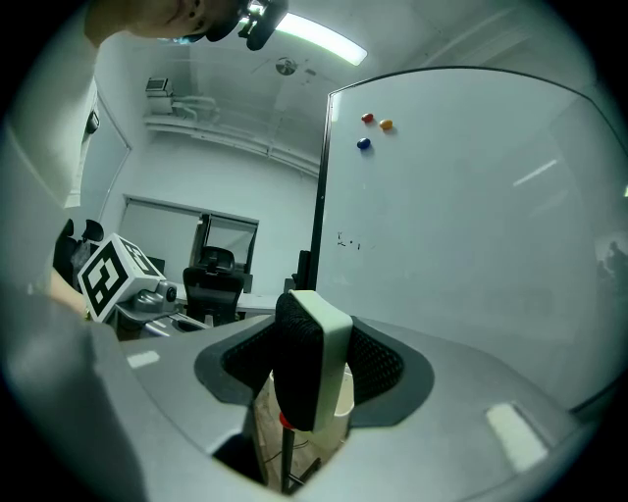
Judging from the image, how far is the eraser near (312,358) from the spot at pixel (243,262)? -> 8.0 ft.
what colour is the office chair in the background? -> black
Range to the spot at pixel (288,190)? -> 7.8 ft.
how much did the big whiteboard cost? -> i can't tell what the whiteboard cost from a photo.
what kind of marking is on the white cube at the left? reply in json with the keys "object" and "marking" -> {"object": "white cube", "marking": "black and white square fiducial tags"}
